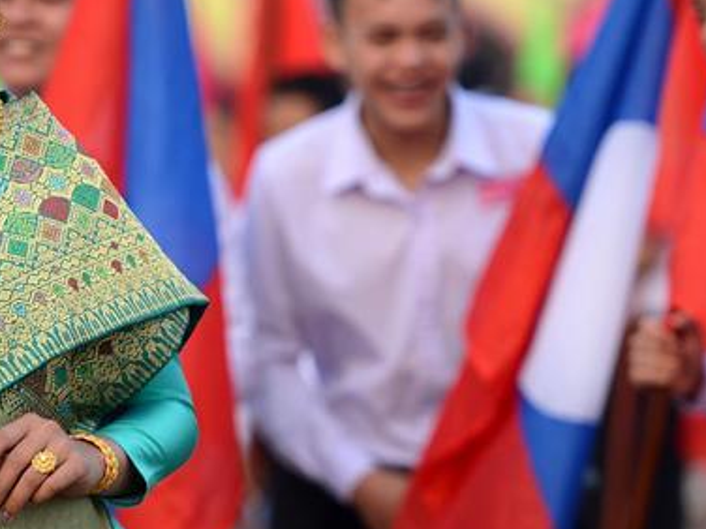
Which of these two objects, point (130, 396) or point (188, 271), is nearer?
point (130, 396)

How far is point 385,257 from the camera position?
10.2 meters

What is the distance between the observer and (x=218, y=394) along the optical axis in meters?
8.96

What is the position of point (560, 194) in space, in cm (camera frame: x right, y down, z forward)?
(41, -14, 907)

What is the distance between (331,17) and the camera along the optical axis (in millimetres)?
10830

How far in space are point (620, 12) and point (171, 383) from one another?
323 cm

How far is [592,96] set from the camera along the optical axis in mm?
9019

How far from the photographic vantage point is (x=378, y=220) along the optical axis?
10.3 meters

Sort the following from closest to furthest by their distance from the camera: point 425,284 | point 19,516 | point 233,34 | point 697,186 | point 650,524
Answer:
point 19,516 → point 697,186 → point 425,284 → point 650,524 → point 233,34

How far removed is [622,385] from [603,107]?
6106 mm

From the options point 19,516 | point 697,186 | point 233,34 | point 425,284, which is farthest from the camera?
point 233,34

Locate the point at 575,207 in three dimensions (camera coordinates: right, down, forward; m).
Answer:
(0.44, -0.11, 9.04)

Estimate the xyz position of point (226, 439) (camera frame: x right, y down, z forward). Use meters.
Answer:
(-0.25, 0.35, 9.04)

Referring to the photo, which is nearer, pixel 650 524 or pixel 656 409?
pixel 656 409

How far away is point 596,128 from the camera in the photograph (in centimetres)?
901

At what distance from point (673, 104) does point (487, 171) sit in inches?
55.0

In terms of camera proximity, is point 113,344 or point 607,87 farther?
point 607,87

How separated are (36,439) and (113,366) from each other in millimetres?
370

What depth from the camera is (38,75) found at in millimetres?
9832

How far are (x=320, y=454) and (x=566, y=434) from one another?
117cm

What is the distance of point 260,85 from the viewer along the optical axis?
53.8ft

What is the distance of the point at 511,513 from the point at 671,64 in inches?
36.8

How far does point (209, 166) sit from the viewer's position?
9019 mm
